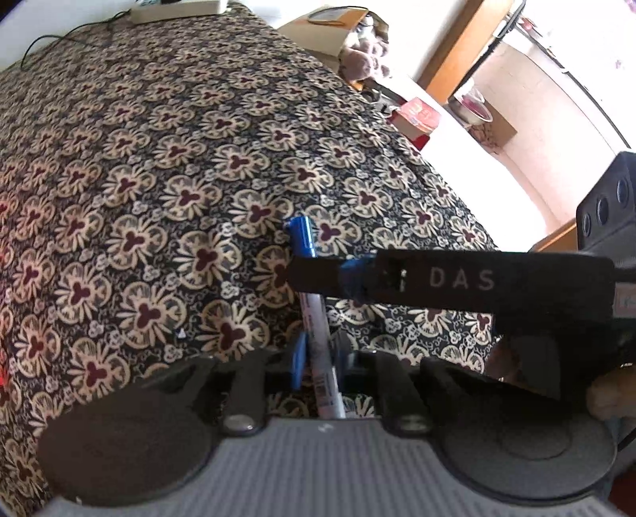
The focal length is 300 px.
### When you look at this photo, can you tell me which of the two, the spot at (x=400, y=136) or the spot at (x=534, y=113), is positioned farther away from the camera that took it?
[A] the spot at (x=534, y=113)
[B] the spot at (x=400, y=136)
[A]

### When you look at this photo, can you tell me which of the two, the spot at (x=193, y=304) or the spot at (x=469, y=124), is positioned farther away from the camera that took it?
[A] the spot at (x=469, y=124)
[B] the spot at (x=193, y=304)
[A]

### When you look at this photo, can you tell me which of the two, the spot at (x=398, y=28) or the spot at (x=274, y=173), is positioned farther away from the camera that took it?
[A] the spot at (x=398, y=28)
[B] the spot at (x=274, y=173)
[A]

